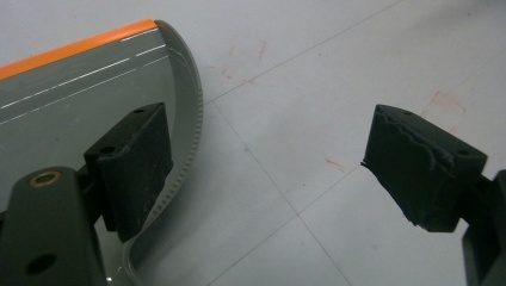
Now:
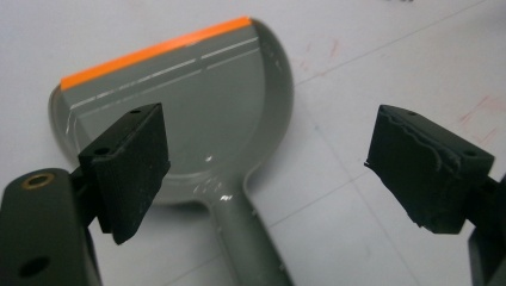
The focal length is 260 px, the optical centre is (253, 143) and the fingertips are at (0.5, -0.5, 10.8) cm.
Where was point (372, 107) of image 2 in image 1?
[315, 116]
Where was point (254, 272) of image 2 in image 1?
out of view
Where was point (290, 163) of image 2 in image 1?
[213, 202]
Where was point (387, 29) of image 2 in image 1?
[321, 24]
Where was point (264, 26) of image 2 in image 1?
[170, 31]
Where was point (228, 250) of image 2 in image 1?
out of view
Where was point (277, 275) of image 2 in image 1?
out of view
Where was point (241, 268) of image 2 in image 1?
out of view
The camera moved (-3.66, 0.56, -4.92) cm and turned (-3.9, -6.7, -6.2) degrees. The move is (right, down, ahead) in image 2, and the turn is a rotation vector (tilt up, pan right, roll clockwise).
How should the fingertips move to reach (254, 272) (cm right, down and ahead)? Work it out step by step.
Match in image 1: out of view, so can't triangulate
Depth ~ 14.2 cm
Right of the camera = (x - centre x) * depth / focal length = (254 - 253) * 14.2 / 260 = 0.1 cm
Down from the camera = (y - centre y) * depth / focal length = (272 - 143) * 14.2 / 260 = 7.0 cm
From the fingertips = (right, down, depth) - fingertips = (0.1, 7.0, 14.2) - (0.5, -0.5, 10.8) = (-0.4, 7.5, 3.4) cm
Is that point where the fingertips would close? no
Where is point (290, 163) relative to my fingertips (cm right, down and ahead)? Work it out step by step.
Match in image 1: (213, 202)
Lens distortion: small
Without the rotation = (213, 202) rotated by (3.9, 6.7, 6.2) degrees = (239, 180)
Parallax in x = 239 - 290 = -51 px
Pixels from centre = 239 - 253 = -14 px
Depth = (focal length * move right - pixels from centre * move ahead) / parallax = (260 * (-3.66) - (-14) * (-4.92)) / (-51) = (-951.6 - 68.88) / (-51) = -1020.48 / (-51) = 20.0 cm
Right of the camera = (x - centre x) * depth / focal length = (290 - 253) * 20.0 / 260 = 2.8 cm
Down from the camera = (y - centre y) * depth / focal length = (163 - 143) * 20.0 / 260 = 1.5 cm
From the fingertips = (right, down, depth) - fingertips = (2.8, 1.5, 20.0) - (0.5, -0.5, 10.8) = (2.3, 2.0, 9.2) cm
Is that point where the fingertips would close? no
